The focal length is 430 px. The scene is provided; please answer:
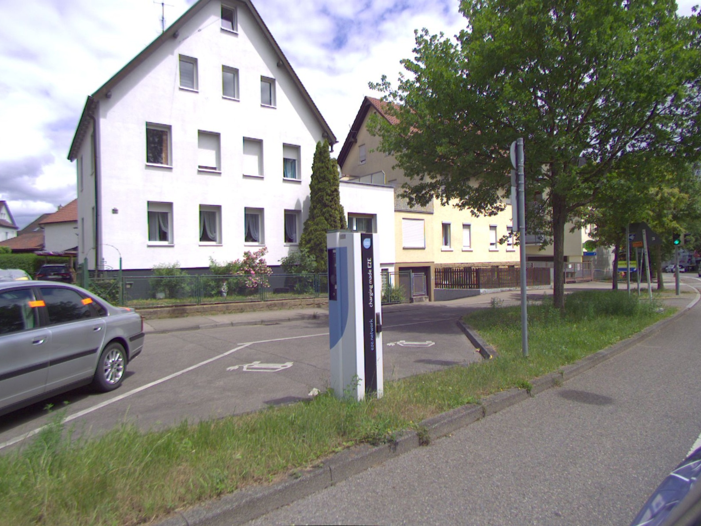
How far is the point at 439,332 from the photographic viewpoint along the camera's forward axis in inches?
405

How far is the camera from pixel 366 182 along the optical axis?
71.8 ft

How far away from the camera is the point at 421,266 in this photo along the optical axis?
2490 centimetres

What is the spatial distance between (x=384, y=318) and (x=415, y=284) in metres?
7.40

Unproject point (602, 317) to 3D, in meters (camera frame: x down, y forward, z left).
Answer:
(1.27, 10.74, -6.08)

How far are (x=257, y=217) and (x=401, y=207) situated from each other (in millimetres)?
8061

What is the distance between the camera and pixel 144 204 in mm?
16073

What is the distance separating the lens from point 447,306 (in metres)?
18.3

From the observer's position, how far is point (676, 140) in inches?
496

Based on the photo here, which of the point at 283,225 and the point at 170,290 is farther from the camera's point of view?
the point at 283,225

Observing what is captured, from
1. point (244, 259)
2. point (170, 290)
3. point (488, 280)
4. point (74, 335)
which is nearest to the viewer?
point (74, 335)

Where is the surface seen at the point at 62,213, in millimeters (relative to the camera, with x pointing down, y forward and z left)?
(-4511, 40471, 27456)

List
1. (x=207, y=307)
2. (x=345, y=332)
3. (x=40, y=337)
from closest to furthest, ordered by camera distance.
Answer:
(x=40, y=337)
(x=345, y=332)
(x=207, y=307)

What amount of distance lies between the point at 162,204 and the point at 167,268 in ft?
9.00

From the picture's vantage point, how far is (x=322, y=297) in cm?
1746

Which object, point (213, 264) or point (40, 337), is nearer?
point (40, 337)

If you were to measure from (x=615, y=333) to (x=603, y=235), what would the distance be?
631 inches

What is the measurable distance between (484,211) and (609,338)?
336 inches

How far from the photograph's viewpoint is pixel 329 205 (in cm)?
1922

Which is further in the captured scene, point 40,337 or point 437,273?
point 437,273

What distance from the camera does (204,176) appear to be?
57.2 feet

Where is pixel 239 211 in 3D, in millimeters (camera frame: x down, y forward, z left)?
(-2126, 18333, 4732)

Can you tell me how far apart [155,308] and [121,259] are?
5.89ft
